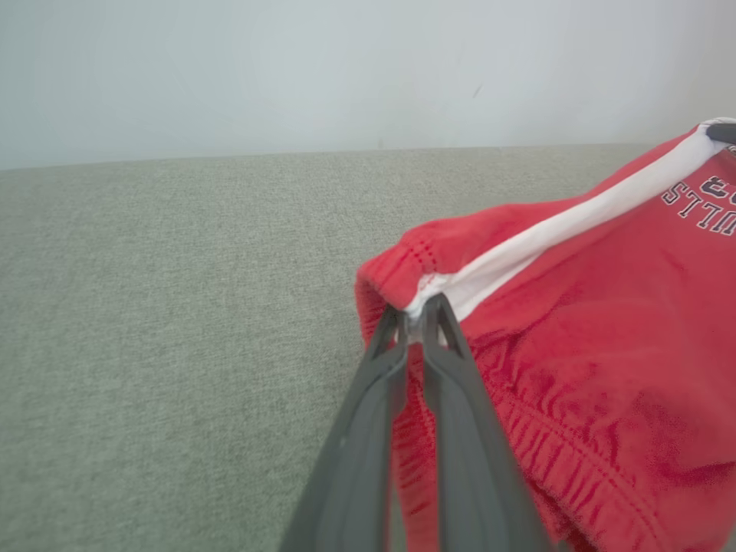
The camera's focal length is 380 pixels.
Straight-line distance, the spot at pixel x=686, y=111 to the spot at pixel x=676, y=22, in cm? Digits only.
16.5

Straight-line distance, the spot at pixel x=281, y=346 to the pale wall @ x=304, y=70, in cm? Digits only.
35.8

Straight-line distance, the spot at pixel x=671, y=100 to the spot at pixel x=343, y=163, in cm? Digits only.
58.2

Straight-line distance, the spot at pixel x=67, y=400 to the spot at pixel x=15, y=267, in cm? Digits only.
9.7

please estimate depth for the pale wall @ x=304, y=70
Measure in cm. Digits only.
41.9

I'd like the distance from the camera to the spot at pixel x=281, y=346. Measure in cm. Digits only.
16.9

